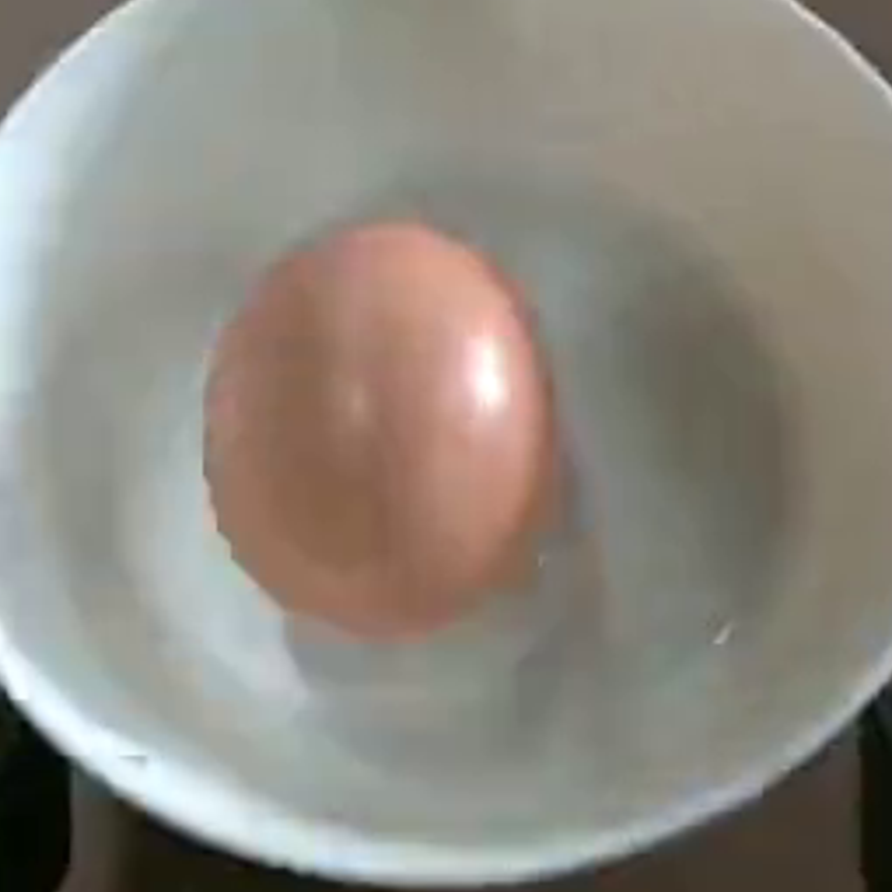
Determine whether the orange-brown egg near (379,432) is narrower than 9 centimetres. Yes.
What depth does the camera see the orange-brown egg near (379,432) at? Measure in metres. It's about 0.149 metres away.
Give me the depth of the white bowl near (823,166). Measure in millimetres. Depth: 170 millimetres.
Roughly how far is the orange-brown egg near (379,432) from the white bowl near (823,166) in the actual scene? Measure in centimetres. Looks like 6.5 centimetres.
